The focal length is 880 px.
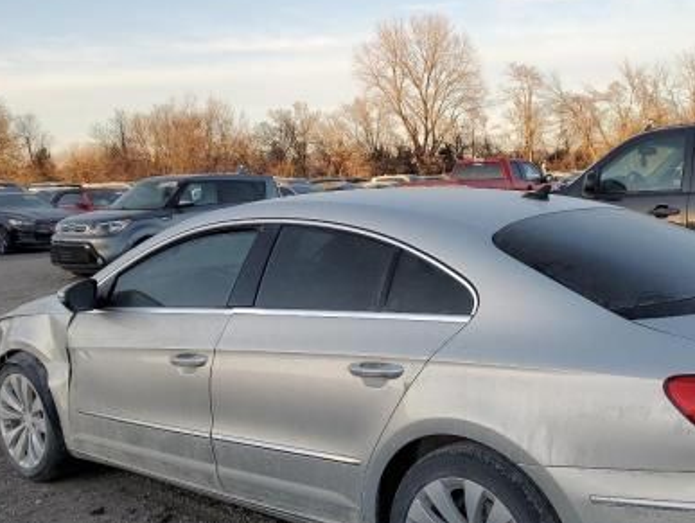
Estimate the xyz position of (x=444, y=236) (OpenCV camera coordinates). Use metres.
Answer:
(0.35, -0.09, 3.16)

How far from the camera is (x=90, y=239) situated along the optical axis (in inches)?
535

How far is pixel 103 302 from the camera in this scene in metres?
4.36

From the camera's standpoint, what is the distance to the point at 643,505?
2404 millimetres

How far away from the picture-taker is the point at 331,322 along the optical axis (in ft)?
10.7

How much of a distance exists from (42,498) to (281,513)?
5.52 feet

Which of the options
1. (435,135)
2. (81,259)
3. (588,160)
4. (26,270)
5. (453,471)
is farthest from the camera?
(435,135)

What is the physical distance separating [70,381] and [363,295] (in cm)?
193

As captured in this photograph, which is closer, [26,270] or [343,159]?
[26,270]

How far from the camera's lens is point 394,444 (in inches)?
117

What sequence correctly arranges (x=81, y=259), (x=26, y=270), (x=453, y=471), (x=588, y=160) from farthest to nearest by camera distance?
(x=588, y=160) → (x=26, y=270) → (x=81, y=259) → (x=453, y=471)

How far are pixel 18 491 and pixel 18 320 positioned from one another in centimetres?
92

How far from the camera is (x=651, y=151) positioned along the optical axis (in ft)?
26.0

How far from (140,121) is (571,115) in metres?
38.1

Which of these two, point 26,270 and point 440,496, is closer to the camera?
point 440,496

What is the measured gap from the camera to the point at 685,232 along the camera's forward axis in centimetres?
361

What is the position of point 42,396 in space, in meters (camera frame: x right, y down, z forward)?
(-1.58, 0.71, 4.67)

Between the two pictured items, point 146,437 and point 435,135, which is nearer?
point 146,437

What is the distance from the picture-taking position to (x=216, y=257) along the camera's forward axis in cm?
393

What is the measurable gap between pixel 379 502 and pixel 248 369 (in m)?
0.76

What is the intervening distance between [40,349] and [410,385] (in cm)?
254

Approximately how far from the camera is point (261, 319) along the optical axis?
3.54m

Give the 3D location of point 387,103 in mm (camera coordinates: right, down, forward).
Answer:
(3502, -13688, 77528)
